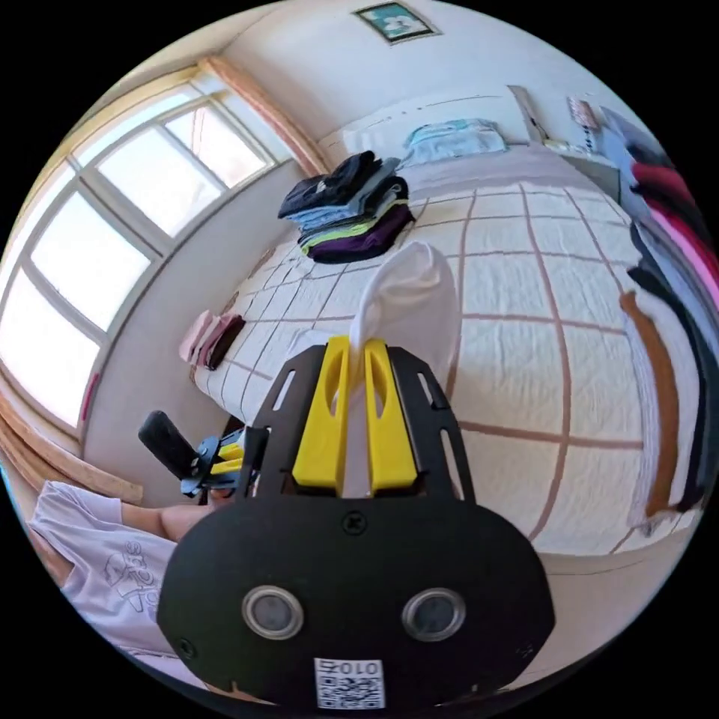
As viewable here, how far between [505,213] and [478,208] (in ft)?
0.30

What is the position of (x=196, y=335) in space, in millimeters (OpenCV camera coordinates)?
(-641, -128, 677)

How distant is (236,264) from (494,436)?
148.3 cm

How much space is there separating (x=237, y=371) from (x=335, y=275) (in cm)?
43.5

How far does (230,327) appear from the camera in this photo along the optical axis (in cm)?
76.1

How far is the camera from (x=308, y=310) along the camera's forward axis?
1.887 feet

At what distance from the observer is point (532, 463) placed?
0.607ft

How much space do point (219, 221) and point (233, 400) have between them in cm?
117.7

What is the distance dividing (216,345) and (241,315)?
0.16 m

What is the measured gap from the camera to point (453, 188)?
0.58 m

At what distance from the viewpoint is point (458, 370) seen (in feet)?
0.97

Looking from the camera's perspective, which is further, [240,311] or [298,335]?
[240,311]

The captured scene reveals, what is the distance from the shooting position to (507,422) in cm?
22.7

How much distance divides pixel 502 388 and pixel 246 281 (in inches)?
51.97

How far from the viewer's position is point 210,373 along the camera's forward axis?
760 millimetres

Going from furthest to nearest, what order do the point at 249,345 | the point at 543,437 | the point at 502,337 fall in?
the point at 249,345, the point at 502,337, the point at 543,437

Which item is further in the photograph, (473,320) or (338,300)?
(338,300)

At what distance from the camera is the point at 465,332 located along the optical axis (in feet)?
1.04

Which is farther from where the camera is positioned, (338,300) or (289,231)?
(289,231)

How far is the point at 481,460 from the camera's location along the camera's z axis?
8.71 inches

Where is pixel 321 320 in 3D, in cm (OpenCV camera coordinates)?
(-9.5, -11.8, 51.7)

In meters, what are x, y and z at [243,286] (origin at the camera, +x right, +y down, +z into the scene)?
(-0.692, -0.482, 1.087)

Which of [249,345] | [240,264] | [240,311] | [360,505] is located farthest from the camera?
[240,264]
